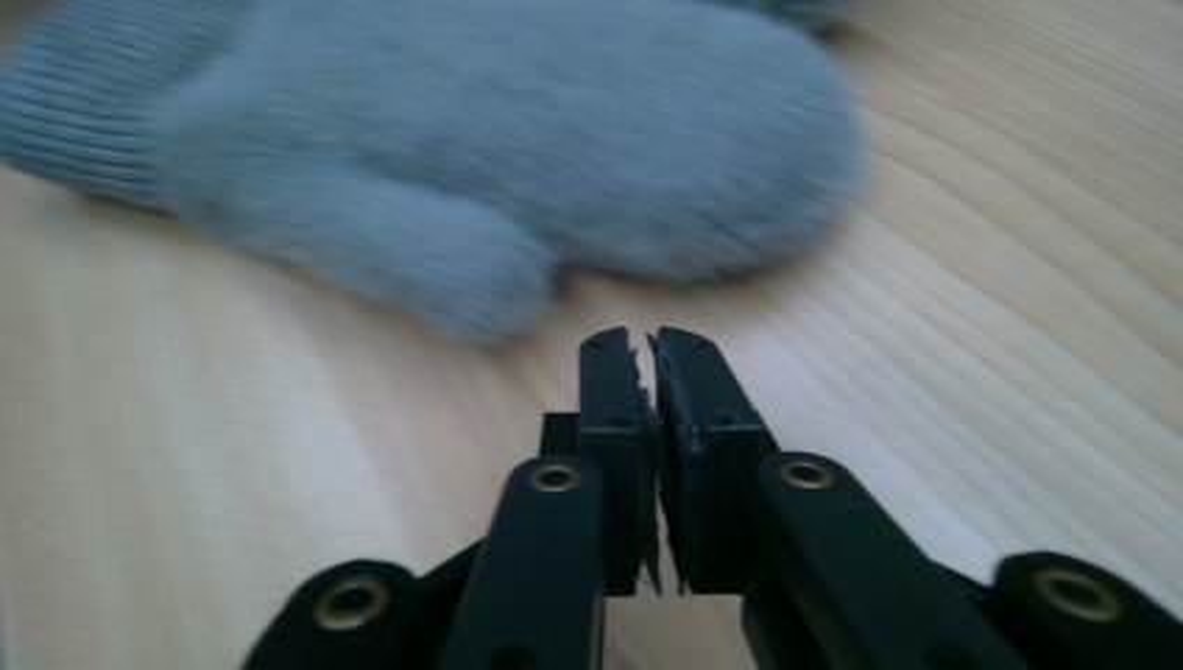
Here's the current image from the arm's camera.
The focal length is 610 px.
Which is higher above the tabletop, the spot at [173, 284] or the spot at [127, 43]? spot at [127, 43]
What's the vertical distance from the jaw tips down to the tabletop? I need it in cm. 2.4
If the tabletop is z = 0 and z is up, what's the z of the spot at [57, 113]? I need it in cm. 2.7
